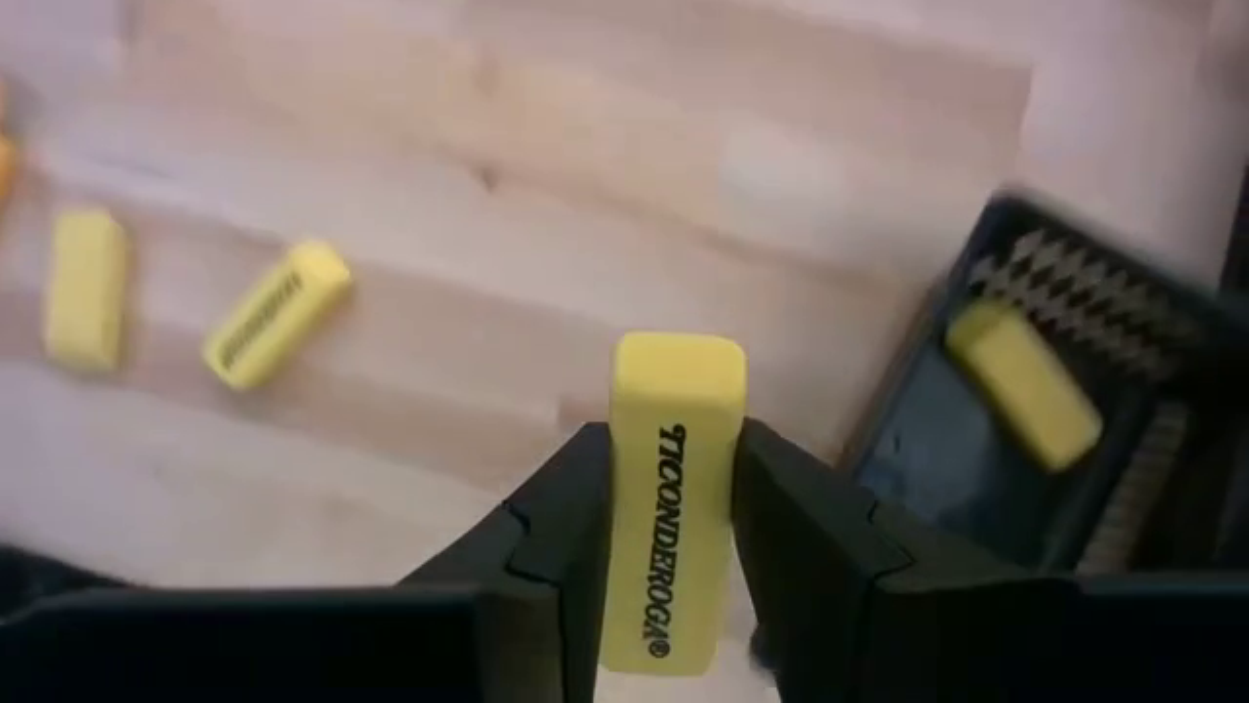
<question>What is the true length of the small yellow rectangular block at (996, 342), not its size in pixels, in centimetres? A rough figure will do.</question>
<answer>6 centimetres</answer>
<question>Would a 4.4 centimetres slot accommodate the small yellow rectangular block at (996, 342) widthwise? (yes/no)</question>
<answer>Yes</answer>
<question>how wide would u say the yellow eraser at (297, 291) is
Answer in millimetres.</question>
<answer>25 millimetres</answer>
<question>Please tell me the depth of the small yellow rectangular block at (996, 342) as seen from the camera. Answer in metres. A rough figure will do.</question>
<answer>0.22 metres</answer>
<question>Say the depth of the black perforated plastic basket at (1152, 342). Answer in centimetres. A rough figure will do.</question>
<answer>21 centimetres</answer>
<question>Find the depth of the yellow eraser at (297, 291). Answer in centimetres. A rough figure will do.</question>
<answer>23 centimetres</answer>
